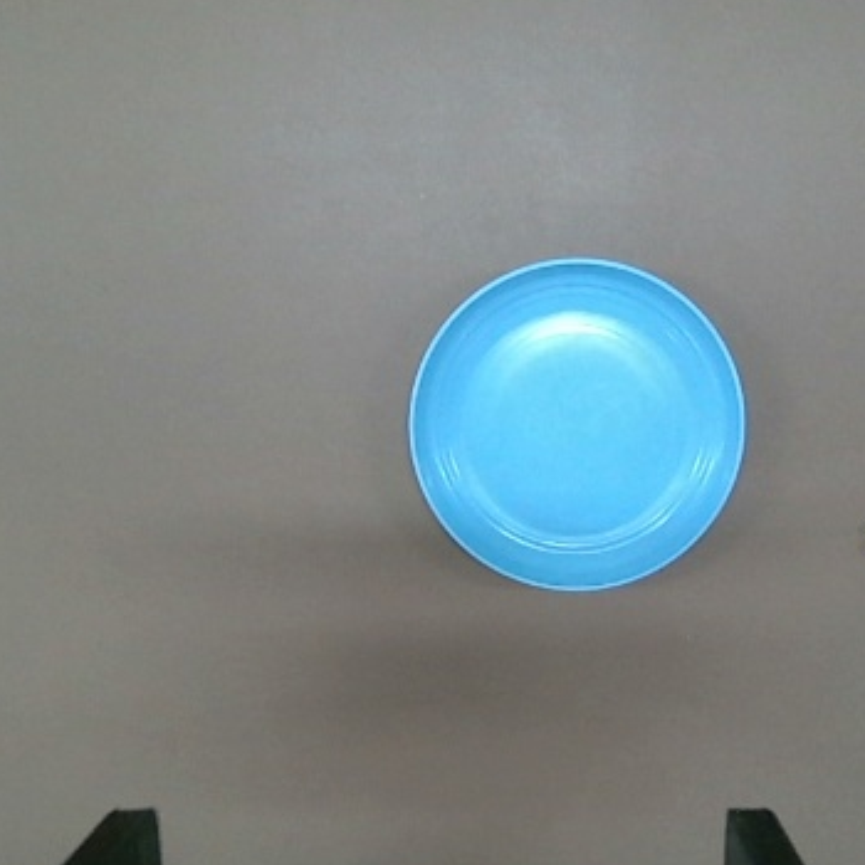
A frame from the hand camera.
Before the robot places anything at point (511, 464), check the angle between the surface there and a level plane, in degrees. ~1°
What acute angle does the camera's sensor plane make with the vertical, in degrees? ~82°
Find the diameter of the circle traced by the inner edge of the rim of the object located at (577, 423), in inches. ~7.3 inches
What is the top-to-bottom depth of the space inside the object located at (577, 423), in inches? ~0.7 inches
